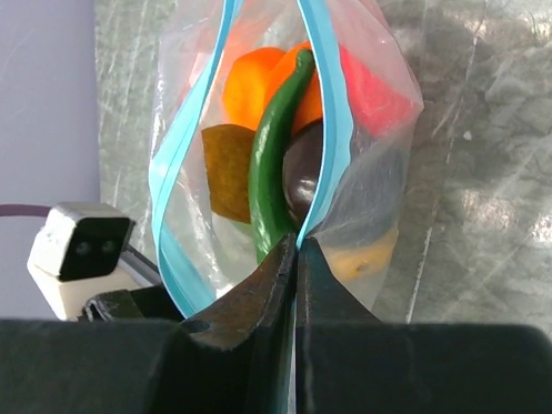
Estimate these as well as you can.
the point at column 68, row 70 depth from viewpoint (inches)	24
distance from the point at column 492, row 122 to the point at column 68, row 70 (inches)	22
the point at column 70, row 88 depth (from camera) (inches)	24
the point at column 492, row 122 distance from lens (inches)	9
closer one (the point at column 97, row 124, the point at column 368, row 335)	point at column 368, row 335
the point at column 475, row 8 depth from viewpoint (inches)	9
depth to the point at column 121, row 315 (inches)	9
